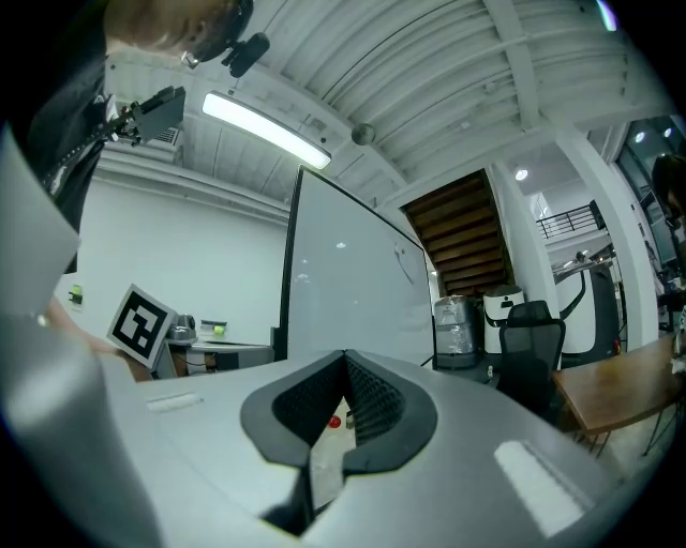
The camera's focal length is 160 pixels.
> Which of the two, the spot at pixel (x=274, y=200) or the spot at pixel (x=373, y=247), is further from the camera?
the spot at pixel (x=274, y=200)
> So how far away from us is the spot at pixel (x=256, y=338) in this picture?
~1.86 meters
> Find the depth of the spot at pixel (x=219, y=227).
~1.87 meters
> How far are the spot at pixel (x=222, y=277) and the spot at pixel (x=452, y=199) from each other?
~3.38 meters
> From the camera, how far is the spot at pixel (x=269, y=203)?
~1.93 meters
